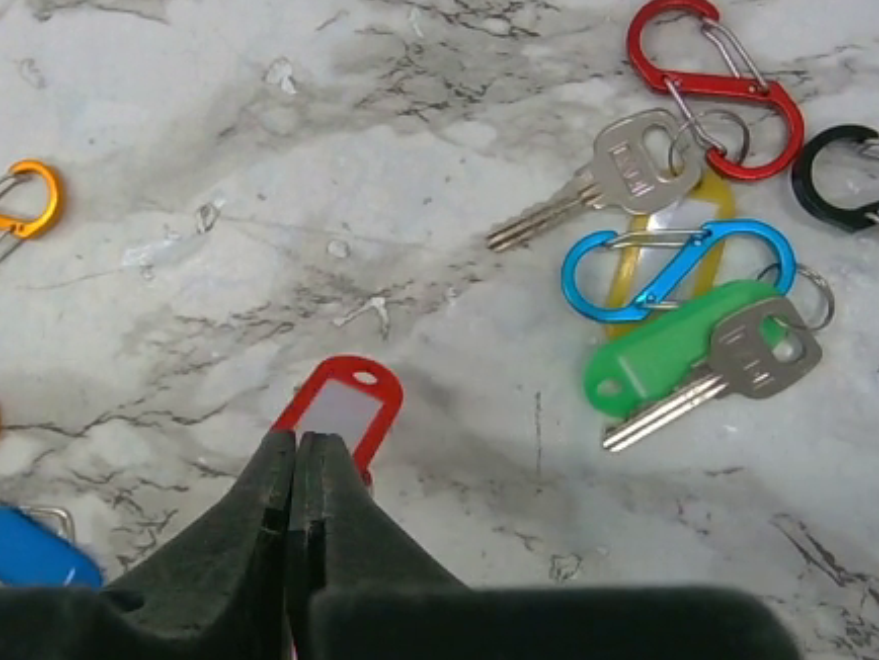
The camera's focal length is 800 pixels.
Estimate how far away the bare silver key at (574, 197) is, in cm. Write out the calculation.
True size ≈ 5.4 cm
Opposite edges: (486, 242), (689, 140)
Apparent size = sqrt((689 - 486)^2 + (242 - 140)^2) = 227 px
Depth = focal length * true size / apparent size = 800 * 5.4 / 227 = 19.0 cm
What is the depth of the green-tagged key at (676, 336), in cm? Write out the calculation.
True size ≈ 1.4 cm
Opposite edges: (666, 315), (692, 365)
Apparent size = sqrt((692 - 666)^2 + (365 - 315)^2) = 56 px
Depth = focal length * true size / apparent size = 800 * 1.4 / 56 = 20.0 cm
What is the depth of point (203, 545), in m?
0.090
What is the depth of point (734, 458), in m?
0.190
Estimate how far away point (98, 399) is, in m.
0.243
